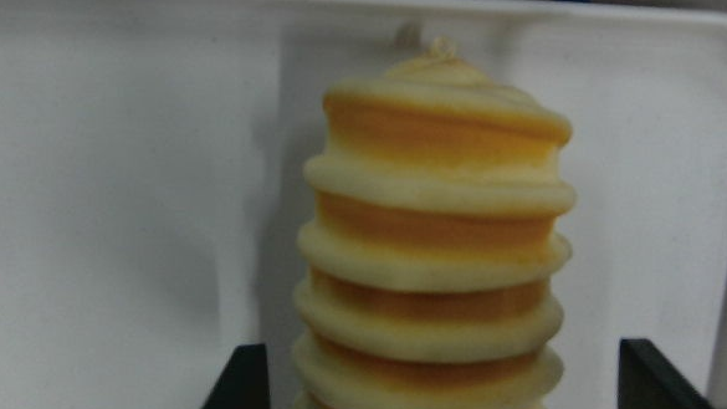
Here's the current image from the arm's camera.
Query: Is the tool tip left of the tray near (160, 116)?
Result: no
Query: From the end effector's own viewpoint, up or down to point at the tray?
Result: up
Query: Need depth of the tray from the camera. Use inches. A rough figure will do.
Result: about 6 in
